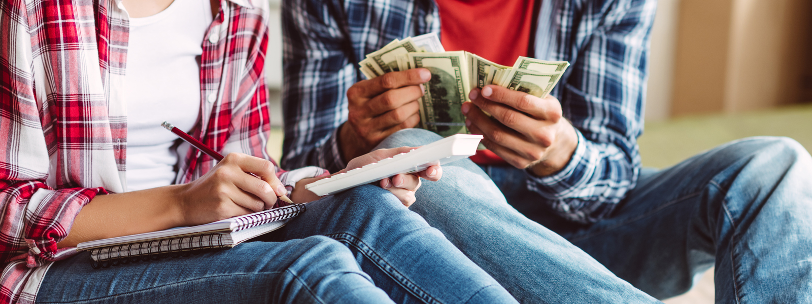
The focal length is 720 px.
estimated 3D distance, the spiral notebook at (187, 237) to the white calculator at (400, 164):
0.195 m
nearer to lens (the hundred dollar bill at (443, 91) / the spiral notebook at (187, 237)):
the spiral notebook
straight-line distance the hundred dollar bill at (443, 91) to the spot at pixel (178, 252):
0.376 m
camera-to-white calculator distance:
0.622 m
